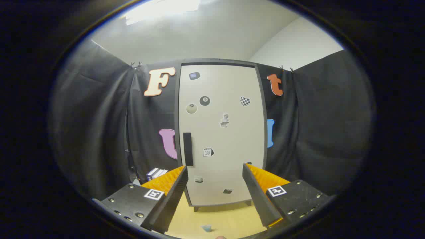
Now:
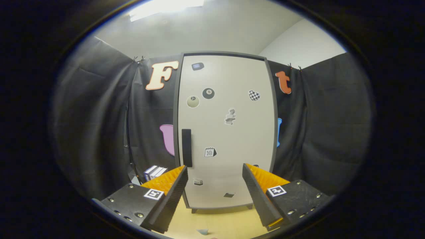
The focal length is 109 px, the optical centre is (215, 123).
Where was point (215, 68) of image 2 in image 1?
[210, 77]
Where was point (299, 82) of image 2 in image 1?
[291, 83]
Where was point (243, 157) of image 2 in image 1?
[238, 156]
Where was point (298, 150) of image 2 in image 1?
[292, 149]
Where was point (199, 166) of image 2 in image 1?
[199, 165]
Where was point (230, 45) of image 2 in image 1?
[223, 49]
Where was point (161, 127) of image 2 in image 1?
[160, 132]
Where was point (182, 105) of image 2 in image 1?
[182, 111]
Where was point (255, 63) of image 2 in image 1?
[246, 70]
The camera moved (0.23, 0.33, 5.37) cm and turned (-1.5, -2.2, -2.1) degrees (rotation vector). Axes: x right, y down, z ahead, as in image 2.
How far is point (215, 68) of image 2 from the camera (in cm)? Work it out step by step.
Match in image 1: (210, 77)
Lens distortion: too large to triangulate
Estimated depth ≈ 34.8 cm
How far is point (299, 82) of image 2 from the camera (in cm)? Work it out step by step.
Match in image 1: (291, 83)
Lens distortion: too large to triangulate
Estimated depth ≈ 74.0 cm
